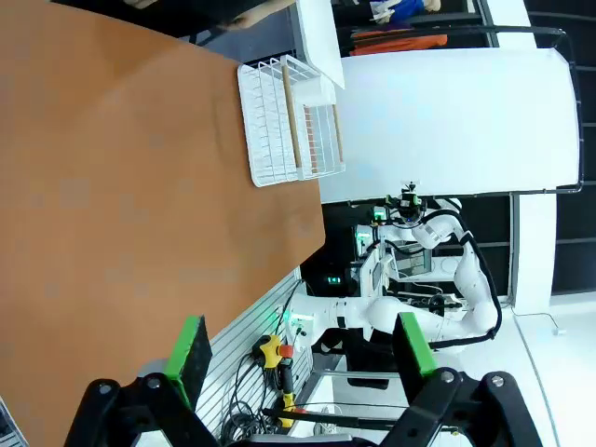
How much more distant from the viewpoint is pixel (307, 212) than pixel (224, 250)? about 47.1 centimetres
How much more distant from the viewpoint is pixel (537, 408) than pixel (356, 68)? about 34.0 centimetres
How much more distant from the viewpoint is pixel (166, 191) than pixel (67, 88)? about 18.8 centimetres
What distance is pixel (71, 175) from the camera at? about 35.9 centimetres
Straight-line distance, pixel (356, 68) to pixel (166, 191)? about 173.3 centimetres
